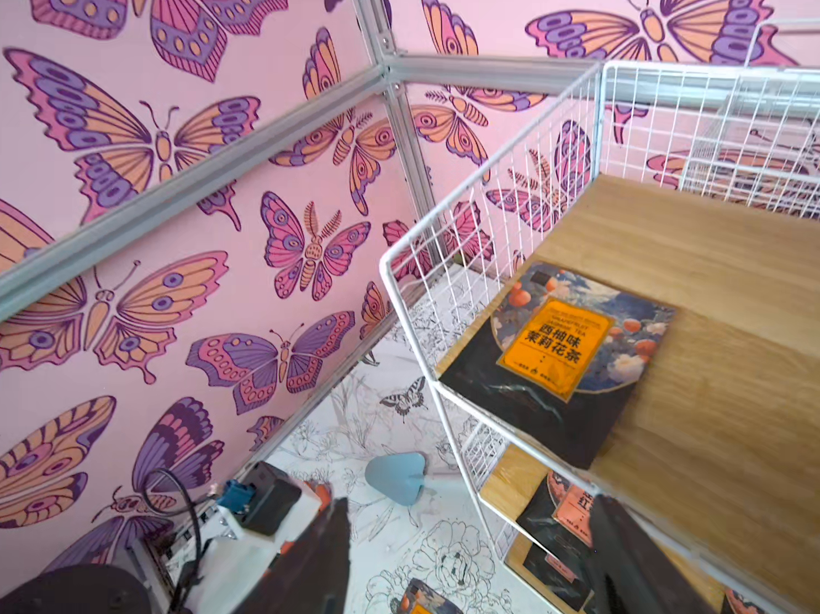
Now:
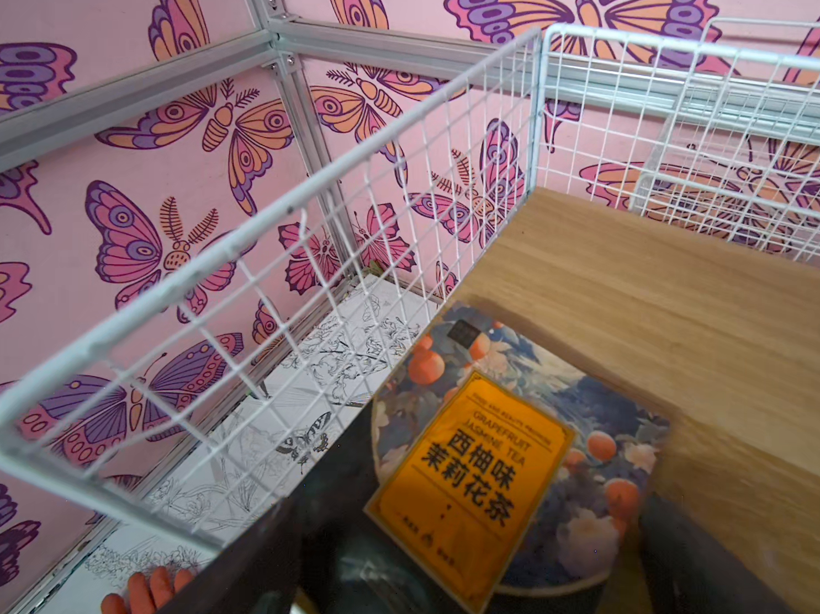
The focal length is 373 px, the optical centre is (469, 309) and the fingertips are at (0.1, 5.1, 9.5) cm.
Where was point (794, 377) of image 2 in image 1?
[776, 290]
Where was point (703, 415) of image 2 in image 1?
[703, 311]
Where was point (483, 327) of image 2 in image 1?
[552, 274]
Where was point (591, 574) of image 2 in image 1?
[627, 380]
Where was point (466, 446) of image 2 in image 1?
[550, 330]
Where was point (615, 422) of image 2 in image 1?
[640, 313]
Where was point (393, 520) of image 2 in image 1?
[513, 365]
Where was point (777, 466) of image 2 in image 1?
[748, 337]
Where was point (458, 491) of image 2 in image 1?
[548, 350]
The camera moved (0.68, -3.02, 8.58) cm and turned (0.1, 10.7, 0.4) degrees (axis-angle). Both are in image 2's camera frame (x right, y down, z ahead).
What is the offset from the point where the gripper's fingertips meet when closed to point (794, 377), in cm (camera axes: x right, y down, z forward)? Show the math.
Match in image 1: (776, 290)
Lens distortion: small
With the camera's turn undone = (776, 290) rotated by (-0.1, -10.7, -0.4) degrees = (674, 291)
Parallax in x = 674 - 794 = -120 px
Pixels from centre = 674 - 469 = 205 px
Depth = (focal length · move right - pixels from centre · move ahead) / parallax = (373 · 0.68 - 205 · 8.58) / (-120) = (253.64 - 1758.9) / (-120) = -1505.26 / (-120) = 12.5 cm
Right of the camera ≈ 10.9 cm
Down from the camera ≈ 2.1 cm
From the fingertips = (right, down, depth) - fingertips = (10.9, 2.1, 12.5) - (0.1, 5.1, 9.5) = (10.8, -3.0, 3.0) cm
Between the fingers? no
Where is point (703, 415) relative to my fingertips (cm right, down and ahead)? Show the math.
Match in image 1: (703, 311)
Lens distortion: small
With the camera's turn undone = (703, 311) rotated by (-0.1, -10.7, -0.4) degrees = (615, 310)
Parallax in y = 310 - 415 = -105 px
Pixels from centre = 310 - 309 = 1 px
Depth = (focal length · move down - pixels from centre · move ahead) / parallax = (373 · (-3.02) - 1 · 8.58) / (-105) = (-1126.46 - 8.58) / (-105) = -1135.04 / (-105) = 10.8 cm
Right of the camera ≈ 6.8 cm
Down from the camera ≈ 2.9 cm
From the fingertips = (right, down, depth) - fingertips = (6.8, 2.9, 10.8) - (0.1, 5.1, 9.5) = (6.7, -2.2, 1.3) cm
Between the fingers? no
